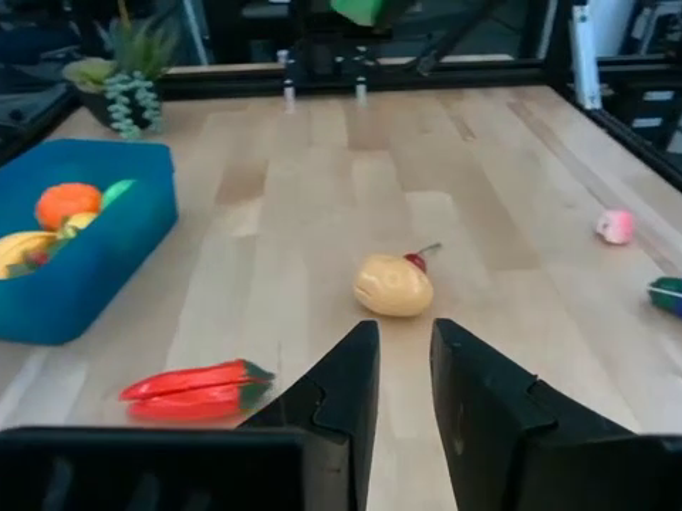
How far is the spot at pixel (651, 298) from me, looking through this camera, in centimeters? 32.1cm
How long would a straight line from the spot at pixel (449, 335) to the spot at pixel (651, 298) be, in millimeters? 307mm
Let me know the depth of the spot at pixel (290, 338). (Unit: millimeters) 313mm
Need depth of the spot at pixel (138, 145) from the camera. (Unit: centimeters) 40.9cm
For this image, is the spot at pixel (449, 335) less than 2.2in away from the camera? no
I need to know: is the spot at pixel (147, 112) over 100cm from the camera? no
